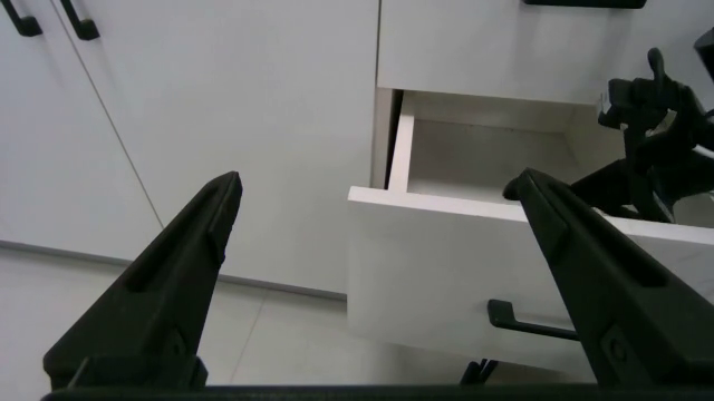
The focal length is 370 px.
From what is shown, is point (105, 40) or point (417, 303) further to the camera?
point (105, 40)

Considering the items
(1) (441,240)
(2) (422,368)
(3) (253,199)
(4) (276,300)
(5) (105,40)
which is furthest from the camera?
(4) (276,300)

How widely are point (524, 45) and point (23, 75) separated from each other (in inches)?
24.44

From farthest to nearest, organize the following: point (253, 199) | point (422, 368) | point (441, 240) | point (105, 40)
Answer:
point (422, 368) > point (253, 199) > point (105, 40) > point (441, 240)

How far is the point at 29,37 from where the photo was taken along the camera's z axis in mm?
447

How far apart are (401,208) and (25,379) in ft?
2.760

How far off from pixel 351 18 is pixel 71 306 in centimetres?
84.3

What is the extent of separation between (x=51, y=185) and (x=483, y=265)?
2.310ft

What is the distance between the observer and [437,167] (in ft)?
1.899

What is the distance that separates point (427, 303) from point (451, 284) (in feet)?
0.129

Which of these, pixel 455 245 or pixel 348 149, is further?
pixel 348 149

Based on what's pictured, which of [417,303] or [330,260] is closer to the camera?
[417,303]

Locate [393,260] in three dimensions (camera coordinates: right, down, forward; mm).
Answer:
(33, 48, 323)

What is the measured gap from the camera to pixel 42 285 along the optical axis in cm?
81.7

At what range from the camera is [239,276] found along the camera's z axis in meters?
0.759

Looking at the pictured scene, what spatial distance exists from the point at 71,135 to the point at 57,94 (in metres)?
0.066

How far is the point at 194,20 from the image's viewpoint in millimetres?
398

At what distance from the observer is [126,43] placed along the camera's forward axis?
43.0 centimetres

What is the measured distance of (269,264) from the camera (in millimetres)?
659

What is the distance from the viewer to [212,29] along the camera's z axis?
40.2cm

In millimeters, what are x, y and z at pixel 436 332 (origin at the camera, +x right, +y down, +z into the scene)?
(88, 139, 401)

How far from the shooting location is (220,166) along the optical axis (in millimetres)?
529

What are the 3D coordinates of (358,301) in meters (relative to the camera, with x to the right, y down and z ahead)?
(0.003, 0.098, 0.376)
